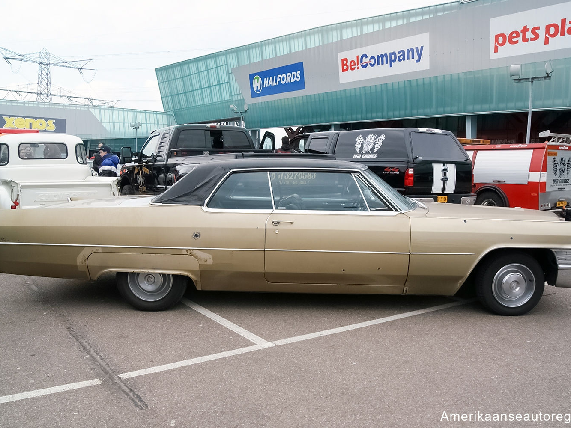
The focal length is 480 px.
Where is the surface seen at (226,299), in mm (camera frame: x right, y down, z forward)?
(-619, 903, 5070)

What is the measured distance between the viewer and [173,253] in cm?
439

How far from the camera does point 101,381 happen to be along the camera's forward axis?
3.24 m

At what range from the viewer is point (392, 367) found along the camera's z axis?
3443mm

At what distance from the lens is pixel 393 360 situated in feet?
11.7

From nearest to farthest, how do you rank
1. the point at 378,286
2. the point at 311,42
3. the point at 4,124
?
the point at 378,286 → the point at 311,42 → the point at 4,124

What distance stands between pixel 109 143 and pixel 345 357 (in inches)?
2677

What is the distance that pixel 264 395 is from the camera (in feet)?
10.0

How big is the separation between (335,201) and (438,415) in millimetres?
2253

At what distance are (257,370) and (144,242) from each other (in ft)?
5.56

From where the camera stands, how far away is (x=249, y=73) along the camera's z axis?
3738 centimetres

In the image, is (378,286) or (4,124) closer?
(378,286)

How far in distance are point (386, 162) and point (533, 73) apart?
1707 cm

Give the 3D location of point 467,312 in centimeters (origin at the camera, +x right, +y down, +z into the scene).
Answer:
(179, 97, 466)

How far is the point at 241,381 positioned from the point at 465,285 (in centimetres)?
347

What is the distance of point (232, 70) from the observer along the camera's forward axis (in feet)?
127

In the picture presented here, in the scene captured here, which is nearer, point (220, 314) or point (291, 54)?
point (220, 314)

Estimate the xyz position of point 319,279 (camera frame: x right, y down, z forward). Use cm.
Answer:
(32, 61, 442)

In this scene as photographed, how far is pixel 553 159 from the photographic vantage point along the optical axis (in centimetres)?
1023

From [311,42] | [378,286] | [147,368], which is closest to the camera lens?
[147,368]

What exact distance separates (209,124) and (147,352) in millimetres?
7241

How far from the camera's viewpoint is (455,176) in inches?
349
